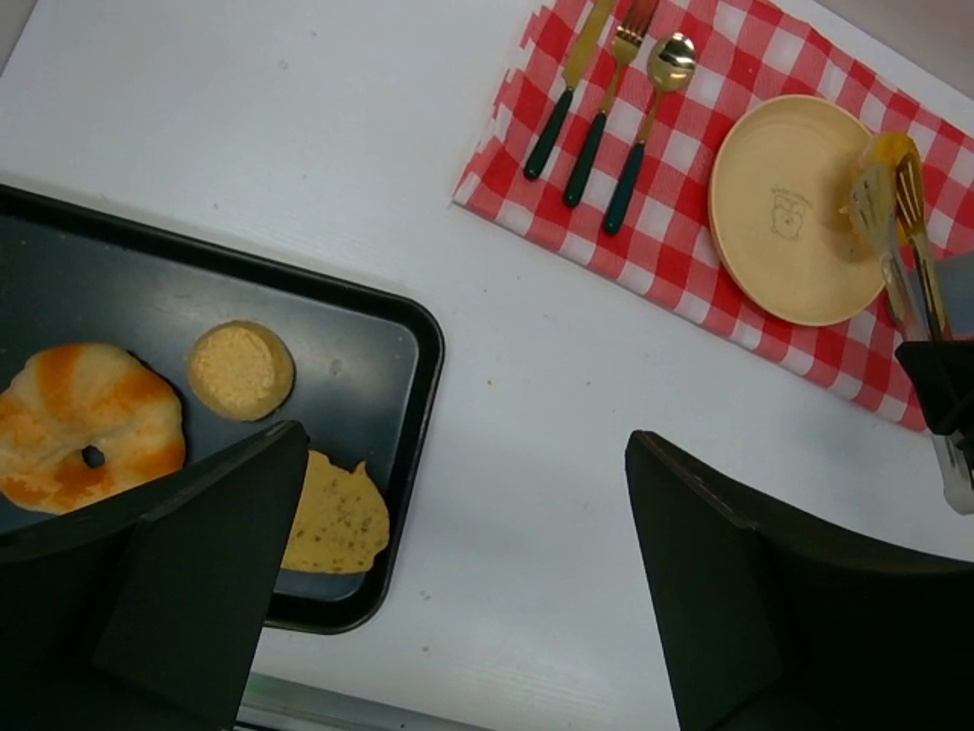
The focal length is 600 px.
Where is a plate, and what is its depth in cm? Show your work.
Pixel: (776, 215)
Endpoints: (782, 96), (803, 325)
Span in pixels = sqrt((803 - 782)^2 + (325 - 96)^2) = 230 px
True span: about 19.6 cm
Distance = focal length * true span / span in pixels = 600 * 19.6 / 230 = 51.1 cm
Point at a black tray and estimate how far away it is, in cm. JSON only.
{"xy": [387, 326], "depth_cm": 44.2}
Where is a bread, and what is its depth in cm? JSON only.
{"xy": [889, 163], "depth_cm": 44.9}
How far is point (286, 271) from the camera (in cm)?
40.6
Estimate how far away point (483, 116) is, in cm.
46.6
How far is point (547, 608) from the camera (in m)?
0.467
